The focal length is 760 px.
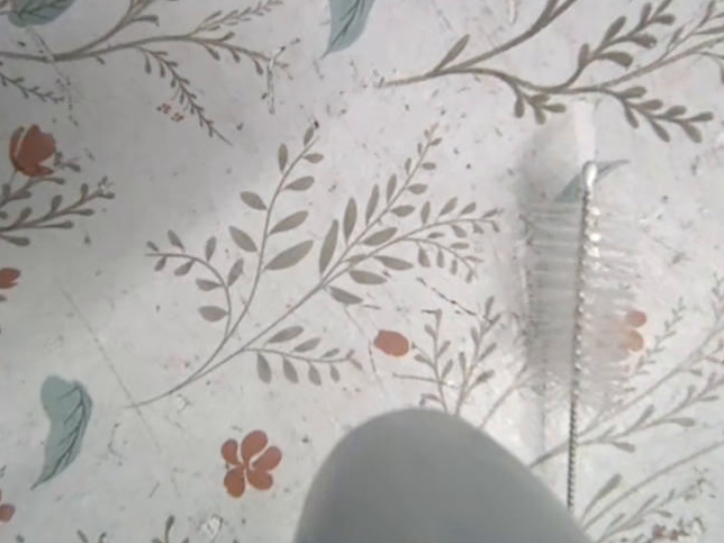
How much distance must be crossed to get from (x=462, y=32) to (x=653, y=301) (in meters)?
0.086

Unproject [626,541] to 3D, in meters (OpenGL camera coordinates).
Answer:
(0.073, -0.069, -0.226)

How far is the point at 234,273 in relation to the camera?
0.633 feet

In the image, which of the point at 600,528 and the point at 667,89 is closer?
the point at 667,89

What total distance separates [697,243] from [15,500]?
0.191 meters

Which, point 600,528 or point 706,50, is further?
point 600,528

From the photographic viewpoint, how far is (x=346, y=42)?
186 millimetres

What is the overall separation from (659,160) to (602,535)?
0.098m

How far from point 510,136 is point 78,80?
0.110 meters

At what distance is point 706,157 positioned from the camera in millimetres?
207

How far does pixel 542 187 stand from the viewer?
0.201 meters

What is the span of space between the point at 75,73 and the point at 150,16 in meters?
0.022

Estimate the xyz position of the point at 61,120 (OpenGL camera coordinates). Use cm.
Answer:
(-7.4, 3.5, -17.8)

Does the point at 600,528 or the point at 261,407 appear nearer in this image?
the point at 261,407

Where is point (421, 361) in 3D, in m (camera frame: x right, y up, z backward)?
(0.015, -0.021, -0.206)

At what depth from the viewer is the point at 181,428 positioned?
0.199m

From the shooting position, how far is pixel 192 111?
0.600ft

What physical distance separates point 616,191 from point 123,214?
0.421 ft

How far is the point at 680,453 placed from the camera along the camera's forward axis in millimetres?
223

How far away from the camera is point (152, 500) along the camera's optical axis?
0.201 metres

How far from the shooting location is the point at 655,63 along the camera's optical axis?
0.200 metres
